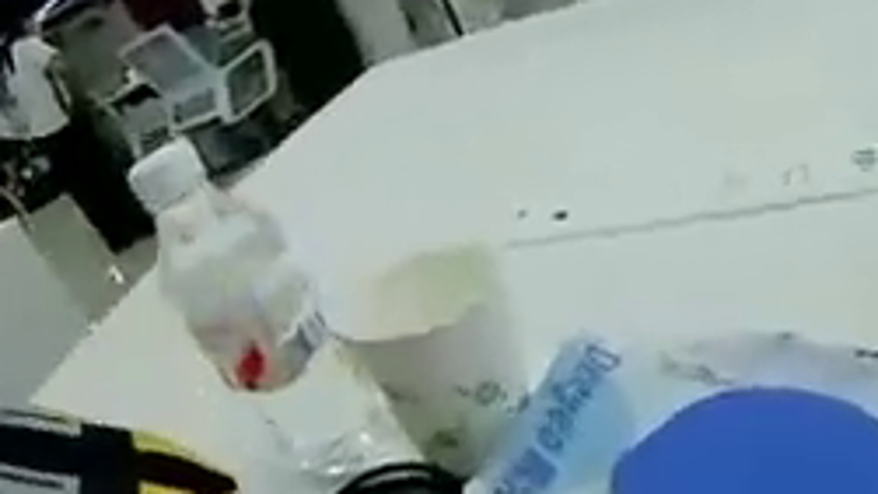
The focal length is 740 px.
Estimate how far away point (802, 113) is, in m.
0.48
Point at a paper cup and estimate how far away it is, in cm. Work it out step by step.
Position in the image: (425, 327)
Edge pixels: (394, 264), (508, 423)
Apparent span = sqrt((508 - 394)^2 + (423 - 264)^2) = 196 px
Actual span: about 8.7 cm
Distance = focal length * actual span / apparent span = 740 * 8.7 / 196 = 32.8 cm
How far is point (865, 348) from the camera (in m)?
0.27
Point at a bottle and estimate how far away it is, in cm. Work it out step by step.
Position in the image: (232, 275)
Edge pixels: (202, 342), (308, 281)
Apparent span = sqrt((308 - 202)^2 + (342 - 281)^2) = 122 px
Actual span: about 5.8 cm
Distance = focal length * actual span / apparent span = 740 * 5.8 / 122 = 35.2 cm
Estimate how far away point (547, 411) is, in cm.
31.2
